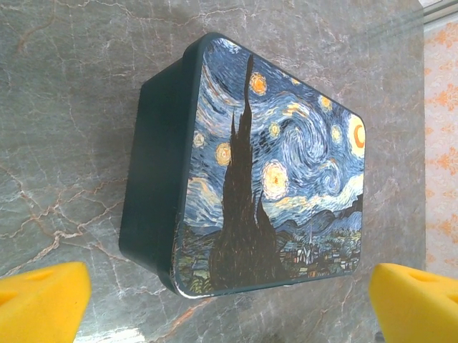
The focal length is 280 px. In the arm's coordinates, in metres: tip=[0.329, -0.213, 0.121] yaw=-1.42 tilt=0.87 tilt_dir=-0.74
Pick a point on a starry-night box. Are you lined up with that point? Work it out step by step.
Starry-night box: pixel (244, 201)
Going straight down, the gripper lands at: (169, 255)
Error right in the image: about 0.041 m
Error up in the image: about 0.022 m
Image right, in the arm's axes = (cos(yaw), sin(yaw)) = (cos(-1.42), sin(-1.42)) = (0.150, -0.989)
Image up, in the arm's axes = (-sin(yaw), cos(yaw)) = (0.989, 0.150)
Move = error right * image right + error up * image up = 0.041 * (0.150, -0.989) + 0.022 * (0.989, 0.150) = (0.028, -0.037) m
Target = tip + move = (0.329, -0.213) + (0.028, -0.037) = (0.357, -0.250) m
Distance to move = sqrt(0.028^2 + (-0.037)^2) = 0.046 m
Lined up (within 0.02 m)? 0.046 >= 0.02, so no
